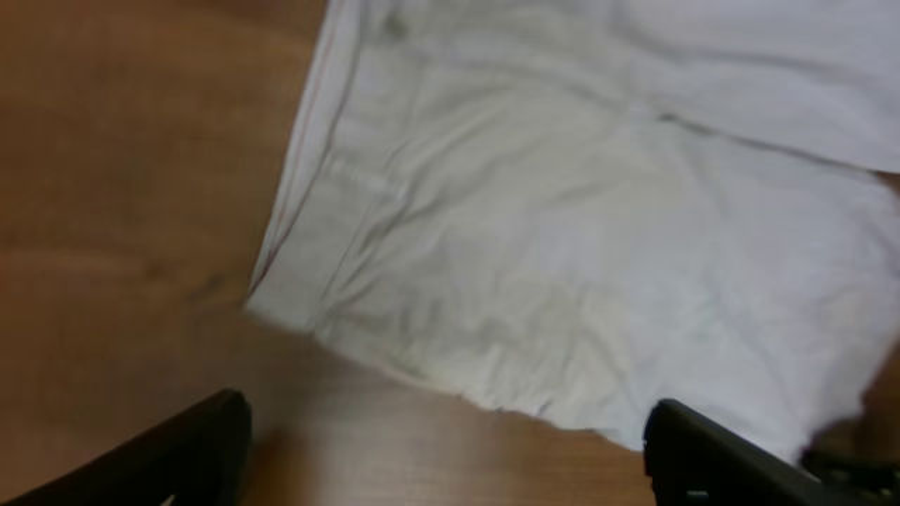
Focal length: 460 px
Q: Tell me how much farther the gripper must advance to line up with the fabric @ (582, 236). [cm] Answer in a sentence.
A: Along the tool axis, the fabric @ (582, 236) sits beyond the tool tip by 24 cm.
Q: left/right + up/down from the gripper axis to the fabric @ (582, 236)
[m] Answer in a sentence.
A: Aligning the claw with the fabric @ (582, 236) in the gripper's frame takes 0.10 m right and 0.06 m down.
